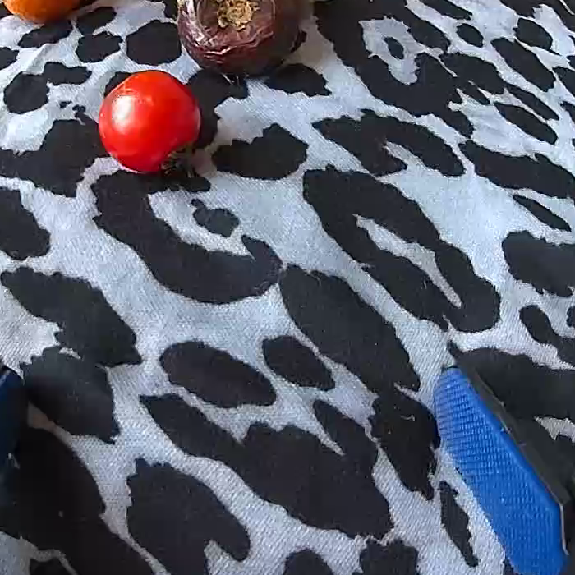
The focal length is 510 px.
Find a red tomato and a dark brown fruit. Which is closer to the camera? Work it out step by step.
Red tomato: pixel (149, 115), depth ≈ 13.2 cm
Dark brown fruit: pixel (236, 19), depth ≈ 15.6 cm
Comparison: 13.2 < 15.6
Closer to the camera: red tomato
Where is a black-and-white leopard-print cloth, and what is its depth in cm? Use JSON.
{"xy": [232, 545], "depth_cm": 8.6}
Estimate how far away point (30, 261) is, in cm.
12.9
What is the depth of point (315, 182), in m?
0.140
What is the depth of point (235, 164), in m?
0.146
